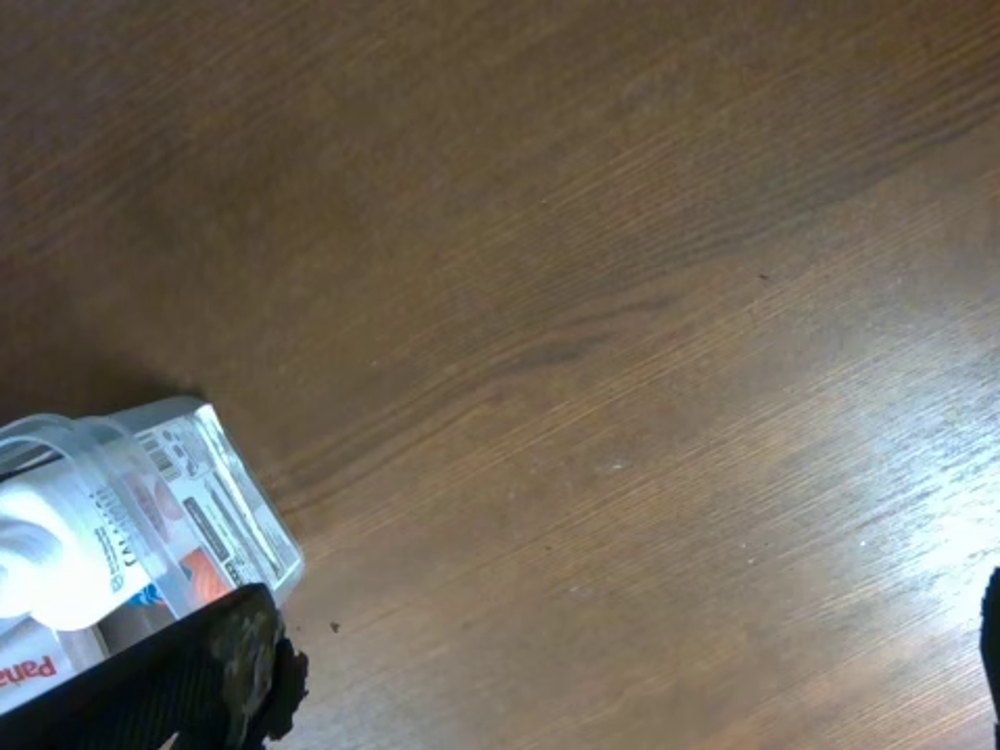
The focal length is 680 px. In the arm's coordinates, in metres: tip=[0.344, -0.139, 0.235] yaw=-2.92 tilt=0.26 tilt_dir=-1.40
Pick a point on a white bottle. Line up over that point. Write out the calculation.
White bottle: at (51, 567)
Spot straight below the gripper: (599, 363)
Error right in the image ~ -0.199 m
Error up in the image ~ -0.060 m
Image right, in the arm's axes = (cos(yaw), sin(yaw)) = (cos(-2.92), sin(-2.92)) = (-0.976, -0.220)
Image up, in the arm's axes = (-sin(yaw), cos(yaw)) = (0.220, -0.976)
Move = error right * image right + error up * image up = -0.199 * (-0.976, -0.220) + (-0.060) * (0.220, -0.976) = (0.181, 0.102) m
New position = tip + move = (0.344, -0.139) + (0.181, 0.102) = (0.525, -0.037) m
Distance to move = sqrt(0.181**2 + 0.102**2) = 0.208 m
Lined up to begin with (within 0.02 m)? 0.208 >= 0.02, so no
